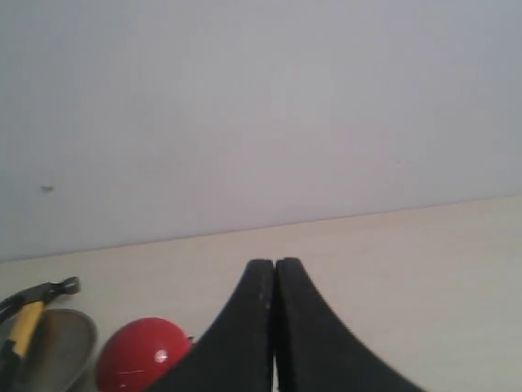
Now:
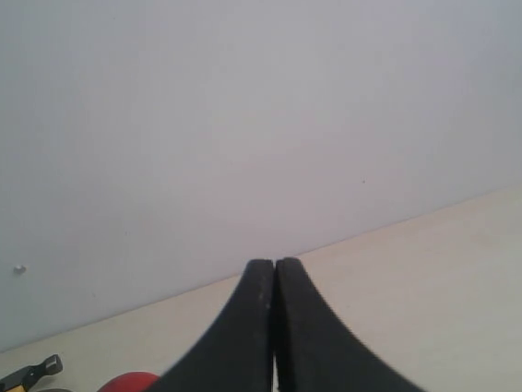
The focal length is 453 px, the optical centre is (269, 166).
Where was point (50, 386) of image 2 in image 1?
[67, 305]
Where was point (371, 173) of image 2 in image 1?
[405, 158]
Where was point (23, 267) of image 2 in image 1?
[51, 186]
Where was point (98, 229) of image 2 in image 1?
[127, 163]
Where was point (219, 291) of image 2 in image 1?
[235, 242]
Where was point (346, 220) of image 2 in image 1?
[370, 198]
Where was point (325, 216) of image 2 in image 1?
[350, 190]
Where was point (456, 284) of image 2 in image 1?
[470, 288]
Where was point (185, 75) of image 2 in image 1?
[237, 27]
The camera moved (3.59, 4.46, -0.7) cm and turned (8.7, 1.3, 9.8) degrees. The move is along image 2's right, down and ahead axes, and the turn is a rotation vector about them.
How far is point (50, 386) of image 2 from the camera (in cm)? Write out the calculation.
Match in image 1: (67, 305)
Lens distortion: small
Corrected for the turn = (67, 305) rotated by (-8.7, -1.3, -9.8) degrees = (75, 423)
Disparity in y = 423 - 386 = 37 px
Pixels from centre = 423 - 166 = 257 px
Depth = (focal length · move down - pixels from centre · move ahead) / disparity = (453 · 4.46 - 257 · (-0.7)) / 37 = (2020.38 - (-179.9)) / 37 = 2200.28 / 37 = 59.5 cm
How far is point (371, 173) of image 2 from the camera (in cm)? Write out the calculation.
Match in image 1: (405, 158)
Lens distortion: small
Corrected for the turn = (405, 158) rotated by (-8.7, -1.3, -9.8) degrees = (397, 204)
Disparity in y = 204 - 173 = 31 px
Pixels from centre = 204 - 166 = 38 px
Depth = (focal length · move down - pixels from centre · move ahead) / disparity = (453 · 4.46 - 38 · (-0.7)) / 31 = (2020.38 - (-26.6)) / 31 = 2046.98 / 31 = 66.0 cm
